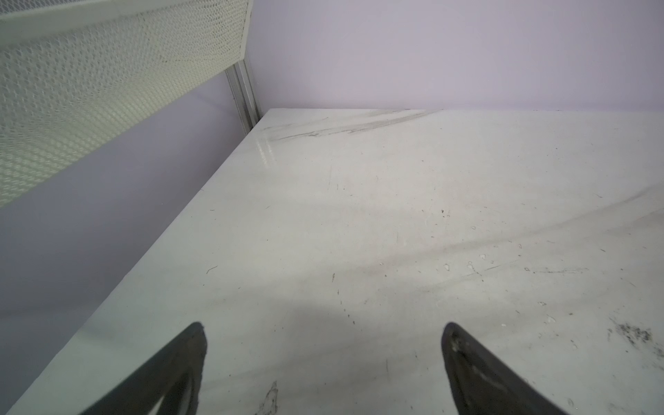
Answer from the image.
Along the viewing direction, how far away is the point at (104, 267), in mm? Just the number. 241
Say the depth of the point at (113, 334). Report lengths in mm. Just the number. 192
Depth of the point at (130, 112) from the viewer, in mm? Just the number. 138
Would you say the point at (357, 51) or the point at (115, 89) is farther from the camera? point at (357, 51)
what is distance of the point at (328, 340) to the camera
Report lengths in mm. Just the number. 170
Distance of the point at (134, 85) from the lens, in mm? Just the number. 132
